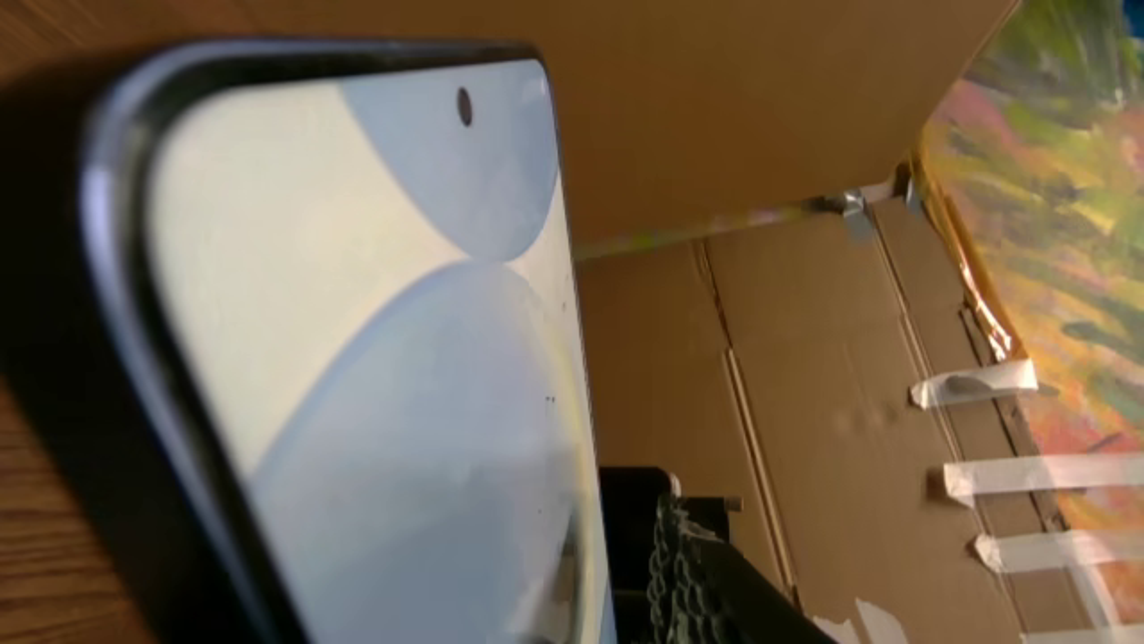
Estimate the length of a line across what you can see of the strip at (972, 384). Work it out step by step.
True span ≈ 19.9 cm
Opposite edges: (910, 396), (1033, 373)
Apparent span = √((1033 − 910)² + (396 − 373)²) = 125 px
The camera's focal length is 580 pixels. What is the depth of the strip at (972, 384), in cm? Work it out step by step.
Depth = focal length × true span / apparent span = 580 × 19.9 / 125 = 92.3 cm
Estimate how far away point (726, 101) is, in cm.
71.3
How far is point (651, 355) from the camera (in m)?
1.014
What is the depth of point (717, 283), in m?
1.040
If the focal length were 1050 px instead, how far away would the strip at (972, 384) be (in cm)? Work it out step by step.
Depth = focal length × true span / apparent span = 1050 × 19.9 / 125 = 167.2 cm
